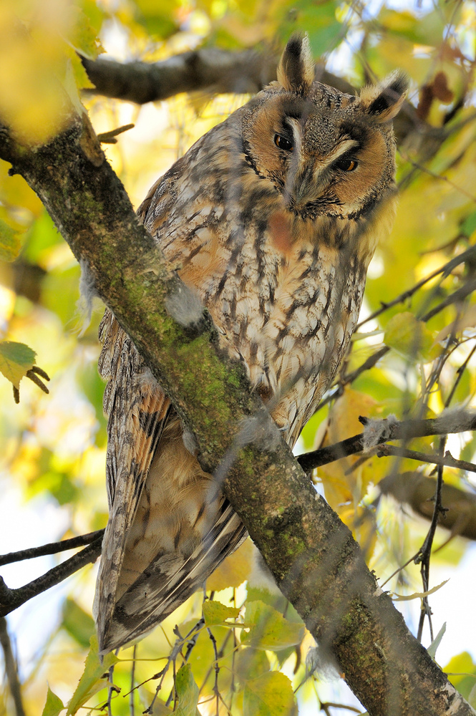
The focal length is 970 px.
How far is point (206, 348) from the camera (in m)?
0.429
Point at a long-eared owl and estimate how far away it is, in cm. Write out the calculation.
Pixel: (262, 302)
Edges: (107, 650), (331, 87)
Apparent span = sqrt((331 - 107)^2 + (650 - 87)^2) = 606 px
True span: about 33.0 cm
Depth = focal length * true span / apparent span = 970 * 33.0 / 606 = 52.8 cm
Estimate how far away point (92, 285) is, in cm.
41.6
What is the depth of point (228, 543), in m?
0.533
